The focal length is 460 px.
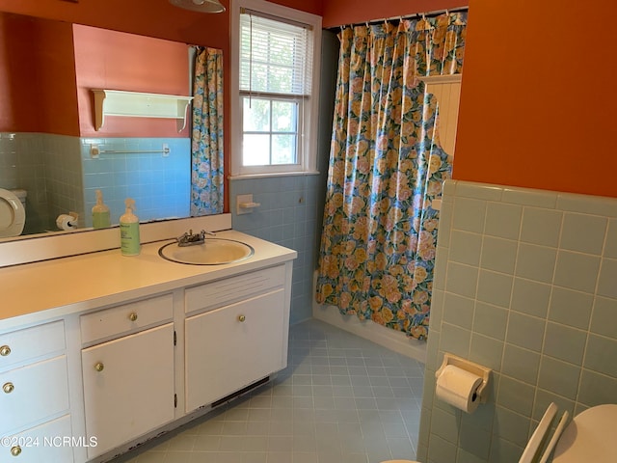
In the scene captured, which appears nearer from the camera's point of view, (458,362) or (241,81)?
(458,362)

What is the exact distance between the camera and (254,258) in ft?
7.54

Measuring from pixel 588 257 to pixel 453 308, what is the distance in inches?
18.8

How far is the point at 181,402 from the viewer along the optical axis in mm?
2145

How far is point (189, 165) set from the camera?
2.58 meters

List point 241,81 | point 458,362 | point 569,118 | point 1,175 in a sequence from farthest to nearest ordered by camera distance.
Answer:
point 241,81, point 1,175, point 458,362, point 569,118

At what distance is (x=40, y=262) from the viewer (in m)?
2.06

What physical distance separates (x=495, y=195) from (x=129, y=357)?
155cm

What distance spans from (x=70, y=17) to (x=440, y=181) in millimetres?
2034

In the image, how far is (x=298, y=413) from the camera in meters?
2.43

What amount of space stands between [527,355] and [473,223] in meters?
0.46

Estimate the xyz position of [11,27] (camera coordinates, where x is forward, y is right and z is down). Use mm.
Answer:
(1905, -1237, -848)

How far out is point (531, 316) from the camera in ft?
4.82

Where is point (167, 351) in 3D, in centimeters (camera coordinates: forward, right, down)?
(203, -62, 53)

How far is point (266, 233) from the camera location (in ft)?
10.1

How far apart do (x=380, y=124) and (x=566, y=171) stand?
164cm

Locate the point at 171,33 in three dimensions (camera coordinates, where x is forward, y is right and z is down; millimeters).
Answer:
(2385, -715, -1031)

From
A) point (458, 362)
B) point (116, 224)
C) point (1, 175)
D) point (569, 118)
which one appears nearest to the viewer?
point (569, 118)

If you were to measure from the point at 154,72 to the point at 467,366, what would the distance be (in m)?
2.01

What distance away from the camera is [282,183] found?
311 cm

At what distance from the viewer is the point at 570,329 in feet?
4.57

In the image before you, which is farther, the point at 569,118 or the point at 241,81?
the point at 241,81

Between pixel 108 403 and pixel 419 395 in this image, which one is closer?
pixel 108 403
